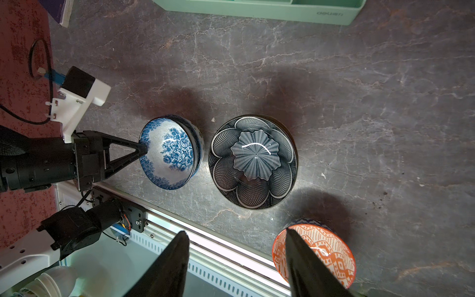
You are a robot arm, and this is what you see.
* **estimated depth of the dark scalloped flower bowl near <253, 160>:** 25.4 centimeters
* **forward distance from the gripper tips along the approach axis to the blue-white floral bowl near <172, 138>:** 21.9 centimeters
* **the blue-white floral bowl near <172, 138> lateral offset from jaws:** 11.8 centimeters left
* **the dark scalloped flower bowl near <253, 160> lateral displacement from the fingertips:** 2.7 centimeters right
